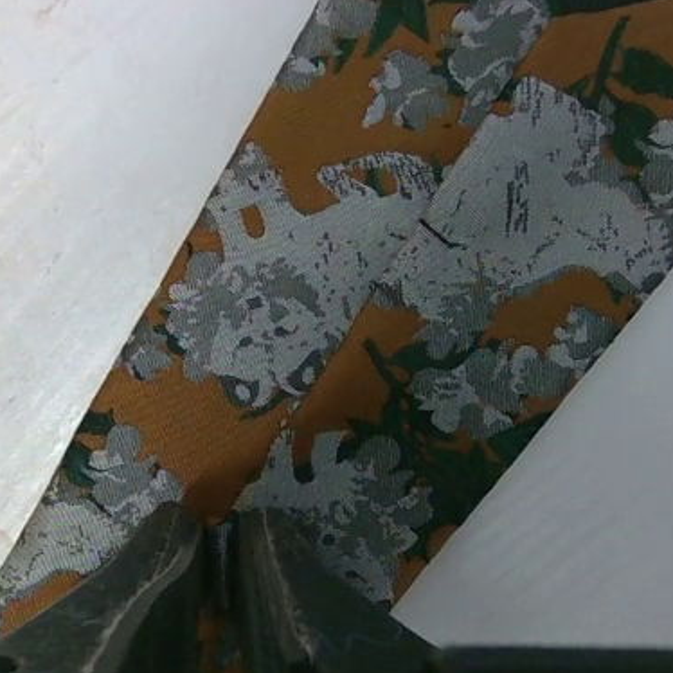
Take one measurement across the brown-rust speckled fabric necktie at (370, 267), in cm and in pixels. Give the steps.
Real size ≈ 7.3 cm
Edges: (236, 154), (546, 416)
Apparent size = sqrt((546 - 236)^2 + (416 - 154)^2) = 406 px
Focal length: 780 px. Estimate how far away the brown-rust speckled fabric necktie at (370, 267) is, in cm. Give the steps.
Distance from the camera = focal length * real size / apparent size = 780 * 7.3 / 406 = 14.0 cm
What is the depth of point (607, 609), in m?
0.143
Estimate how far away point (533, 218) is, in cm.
13.2
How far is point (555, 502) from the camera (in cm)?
14.2
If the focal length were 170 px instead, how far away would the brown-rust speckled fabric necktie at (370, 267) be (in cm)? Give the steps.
Distance from the camera = focal length * real size / apparent size = 170 * 7.3 / 406 = 3.1 cm
